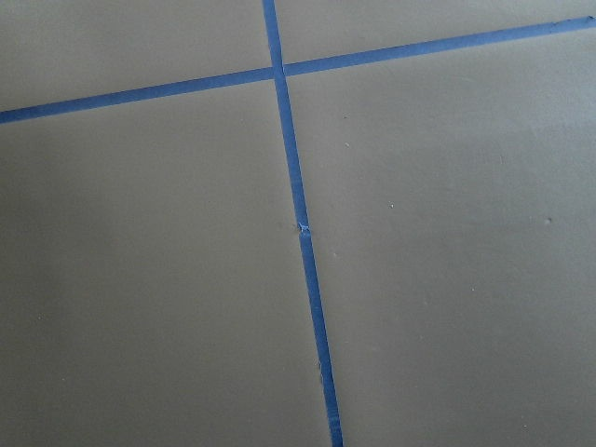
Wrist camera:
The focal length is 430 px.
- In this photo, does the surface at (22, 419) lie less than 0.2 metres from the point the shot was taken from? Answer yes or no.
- no
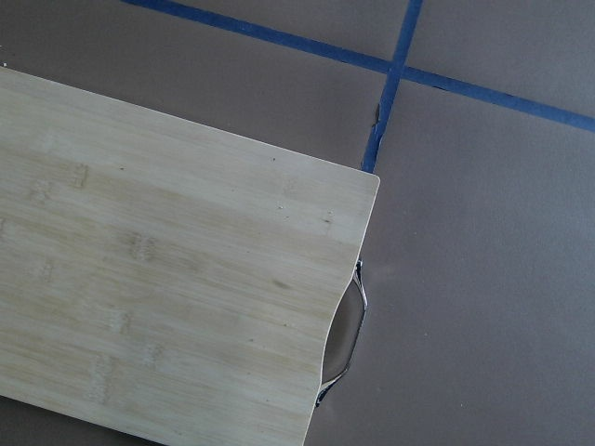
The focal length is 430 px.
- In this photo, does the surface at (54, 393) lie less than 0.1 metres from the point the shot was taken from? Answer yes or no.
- no
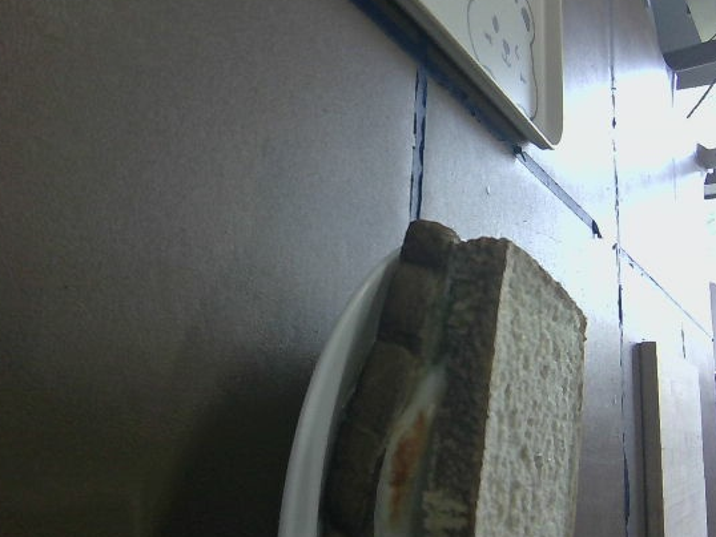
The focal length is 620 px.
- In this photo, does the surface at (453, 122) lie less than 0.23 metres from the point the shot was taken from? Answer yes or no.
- no
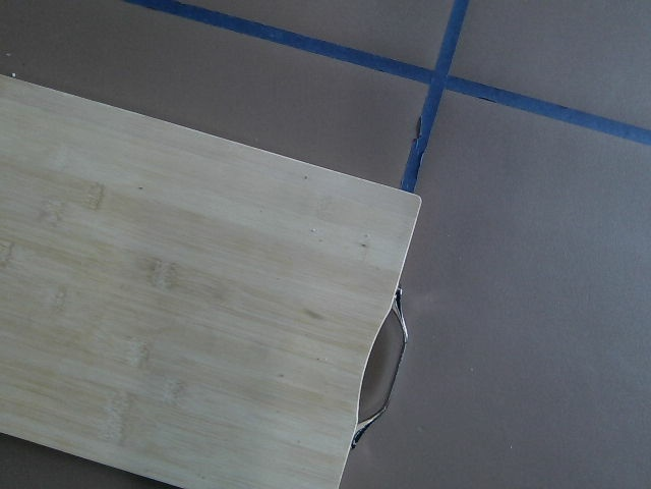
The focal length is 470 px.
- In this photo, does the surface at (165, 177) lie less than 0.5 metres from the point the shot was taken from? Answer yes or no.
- yes
